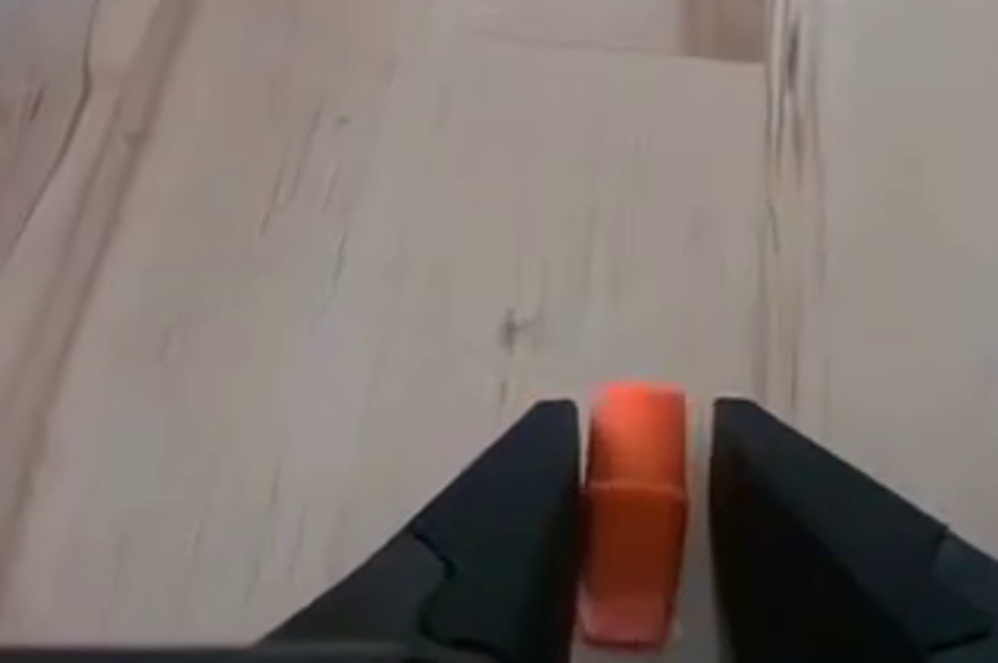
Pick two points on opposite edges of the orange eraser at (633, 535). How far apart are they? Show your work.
Real size ≈ 2.6 cm
Edge pixels: (628, 647), (642, 381)
Size in the image = √((642 - 628)² + (647 - 381)²) = 266 px
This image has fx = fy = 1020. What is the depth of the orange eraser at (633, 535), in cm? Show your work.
Distance from the camera = focal length × real size / size in the image = 1020 × 2.6 / 266 = 10.0 cm
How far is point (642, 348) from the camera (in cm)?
11.7
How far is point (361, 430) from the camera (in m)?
0.113
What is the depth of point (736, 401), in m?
0.104
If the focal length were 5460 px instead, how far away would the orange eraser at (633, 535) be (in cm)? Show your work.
Distance from the camera = focal length × real size / size in the image = 5460 × 2.6 / 266 = 53.4 cm
